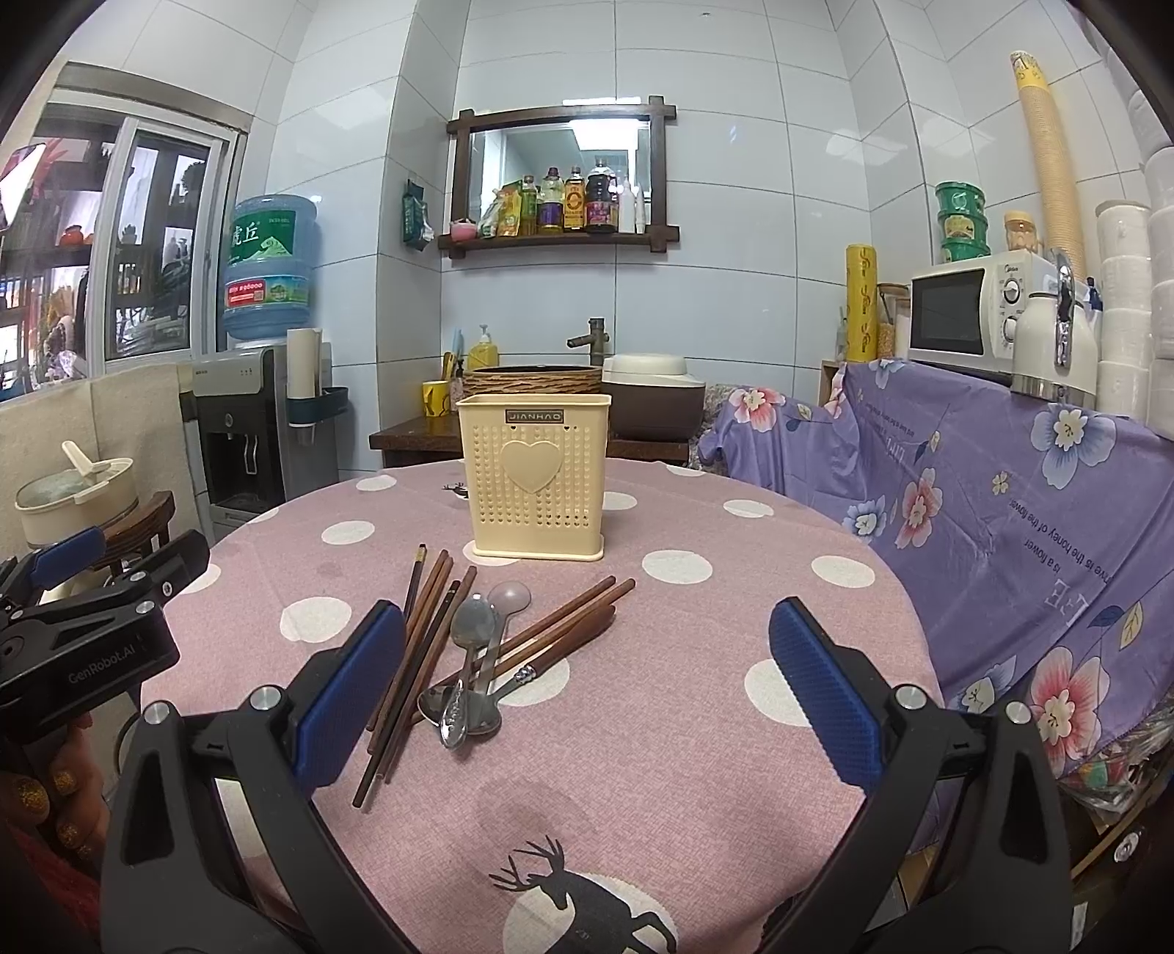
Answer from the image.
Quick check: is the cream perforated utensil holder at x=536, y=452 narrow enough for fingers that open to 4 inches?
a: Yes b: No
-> b
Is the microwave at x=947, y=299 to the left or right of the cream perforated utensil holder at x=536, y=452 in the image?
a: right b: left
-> a
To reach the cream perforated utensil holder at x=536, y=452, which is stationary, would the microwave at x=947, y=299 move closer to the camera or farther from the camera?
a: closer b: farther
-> a
